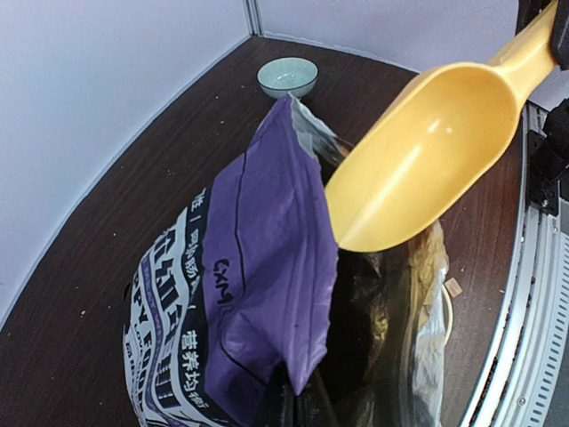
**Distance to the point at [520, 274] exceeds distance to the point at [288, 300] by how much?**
25.0 centimeters.

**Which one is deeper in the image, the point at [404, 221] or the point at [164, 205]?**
The point at [164, 205].

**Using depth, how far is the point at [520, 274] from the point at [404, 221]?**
34.1 centimeters.

